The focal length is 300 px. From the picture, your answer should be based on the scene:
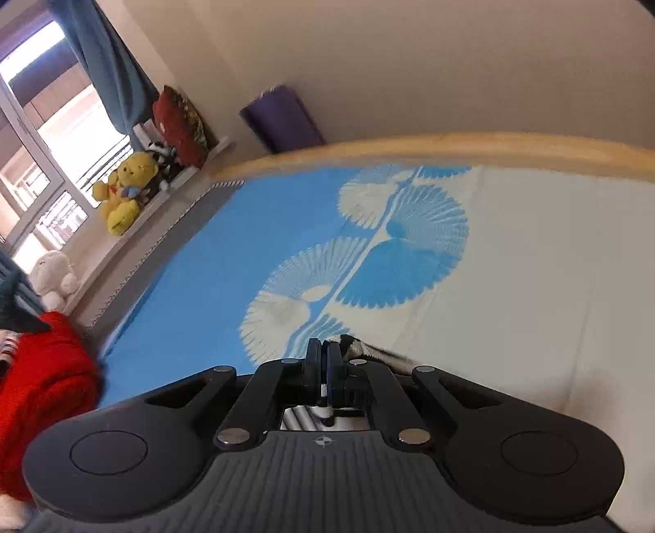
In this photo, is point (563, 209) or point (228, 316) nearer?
point (563, 209)

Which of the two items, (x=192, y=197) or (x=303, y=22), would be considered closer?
(x=303, y=22)

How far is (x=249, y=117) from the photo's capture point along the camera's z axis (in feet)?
3.559

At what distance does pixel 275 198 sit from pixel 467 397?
831mm

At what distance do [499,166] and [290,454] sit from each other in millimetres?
589

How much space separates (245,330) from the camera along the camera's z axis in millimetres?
526

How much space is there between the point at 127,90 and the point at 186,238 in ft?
3.823

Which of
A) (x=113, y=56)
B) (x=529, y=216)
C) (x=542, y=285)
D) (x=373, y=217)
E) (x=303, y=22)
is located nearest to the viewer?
(x=542, y=285)

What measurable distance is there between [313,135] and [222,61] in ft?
1.976

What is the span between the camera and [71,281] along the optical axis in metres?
0.948

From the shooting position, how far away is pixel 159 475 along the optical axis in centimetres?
4.1

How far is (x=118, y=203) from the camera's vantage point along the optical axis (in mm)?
1087

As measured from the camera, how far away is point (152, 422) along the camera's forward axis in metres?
0.055

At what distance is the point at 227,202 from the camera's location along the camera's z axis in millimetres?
1030

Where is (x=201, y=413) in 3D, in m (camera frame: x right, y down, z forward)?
(-0.029, 0.033, 0.064)

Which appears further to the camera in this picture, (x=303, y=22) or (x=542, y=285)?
(x=303, y=22)

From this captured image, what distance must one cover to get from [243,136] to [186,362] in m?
1.077

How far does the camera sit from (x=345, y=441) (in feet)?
0.185

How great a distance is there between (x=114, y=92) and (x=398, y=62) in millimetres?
1596

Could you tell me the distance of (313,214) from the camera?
2.230 ft

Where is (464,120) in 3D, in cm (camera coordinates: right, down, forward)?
(45.8, -50.3, 82.9)

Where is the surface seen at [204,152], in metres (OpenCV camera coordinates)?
(-0.523, -0.541, 1.203)

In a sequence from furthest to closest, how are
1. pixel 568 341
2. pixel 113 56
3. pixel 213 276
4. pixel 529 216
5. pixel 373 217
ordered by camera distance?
pixel 113 56
pixel 213 276
pixel 373 217
pixel 529 216
pixel 568 341
